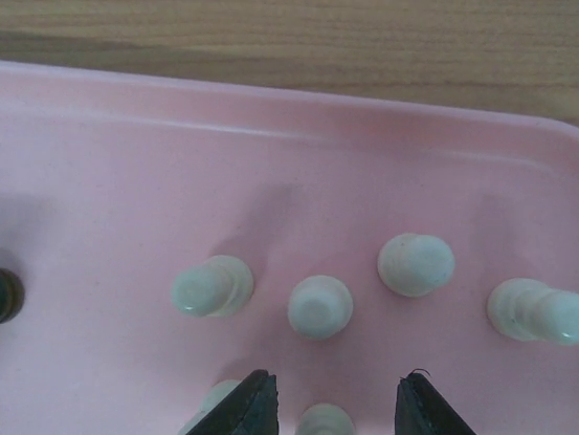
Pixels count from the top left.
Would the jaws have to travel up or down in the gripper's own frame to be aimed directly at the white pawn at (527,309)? up
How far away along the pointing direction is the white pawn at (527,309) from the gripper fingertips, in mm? 5
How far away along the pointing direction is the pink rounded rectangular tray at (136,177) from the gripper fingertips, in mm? 36
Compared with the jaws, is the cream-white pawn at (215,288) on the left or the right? left
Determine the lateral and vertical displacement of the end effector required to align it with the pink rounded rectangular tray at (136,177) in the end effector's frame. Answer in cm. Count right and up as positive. (-5.6, 4.2)
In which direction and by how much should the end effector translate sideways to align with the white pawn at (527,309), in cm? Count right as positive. 4.1
